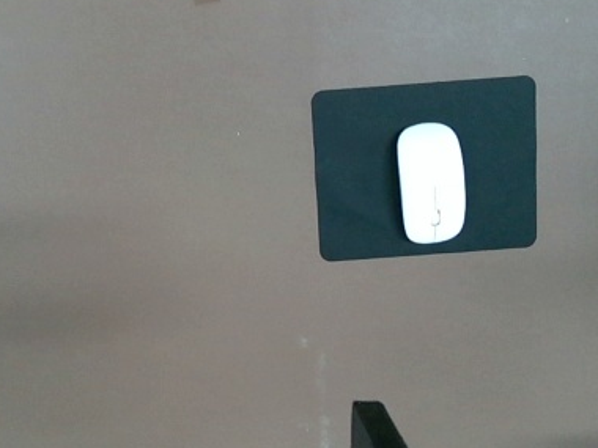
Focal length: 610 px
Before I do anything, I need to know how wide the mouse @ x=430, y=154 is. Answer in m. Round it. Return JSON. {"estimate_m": 0.06}
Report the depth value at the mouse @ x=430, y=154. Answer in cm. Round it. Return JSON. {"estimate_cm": 56}
